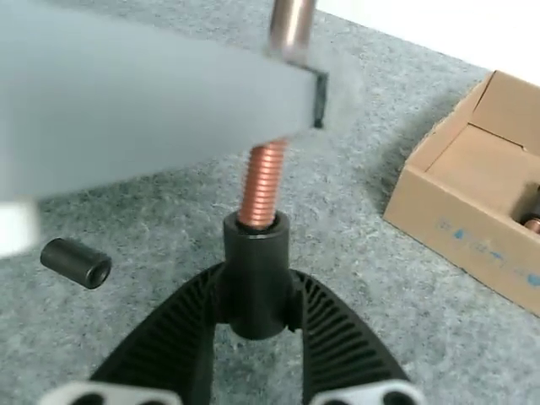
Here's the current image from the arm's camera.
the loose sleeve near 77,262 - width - 2 cm
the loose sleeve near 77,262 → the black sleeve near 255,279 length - 15 cm
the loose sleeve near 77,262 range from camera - 20 cm
